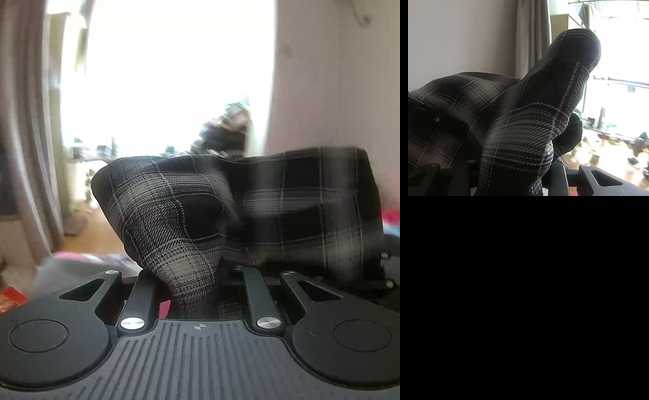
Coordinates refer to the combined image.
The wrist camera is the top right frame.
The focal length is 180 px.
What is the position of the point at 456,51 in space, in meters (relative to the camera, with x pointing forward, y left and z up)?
(1.126, 0.493, 0.331)

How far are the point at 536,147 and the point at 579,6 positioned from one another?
2.61 metres

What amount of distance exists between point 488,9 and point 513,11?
272mm

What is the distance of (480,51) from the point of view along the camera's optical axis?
1.27 metres

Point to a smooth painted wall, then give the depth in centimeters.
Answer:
(444, 20), 103.2 centimeters

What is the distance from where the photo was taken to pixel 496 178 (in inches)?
2.74

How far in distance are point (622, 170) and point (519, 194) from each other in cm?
209.2

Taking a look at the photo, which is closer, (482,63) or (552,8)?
(482,63)

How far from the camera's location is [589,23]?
2.09 metres

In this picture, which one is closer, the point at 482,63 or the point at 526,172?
the point at 526,172

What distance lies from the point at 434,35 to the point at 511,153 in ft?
3.92

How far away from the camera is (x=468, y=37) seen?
1183 mm

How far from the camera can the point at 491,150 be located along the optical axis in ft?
0.25

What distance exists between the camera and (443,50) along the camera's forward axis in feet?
3.47

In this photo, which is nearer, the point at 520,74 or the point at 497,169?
the point at 497,169

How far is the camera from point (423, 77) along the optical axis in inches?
38.14

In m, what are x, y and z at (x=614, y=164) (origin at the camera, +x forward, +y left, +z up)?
(1.806, -1.046, -0.759)

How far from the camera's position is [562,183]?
0.232 ft
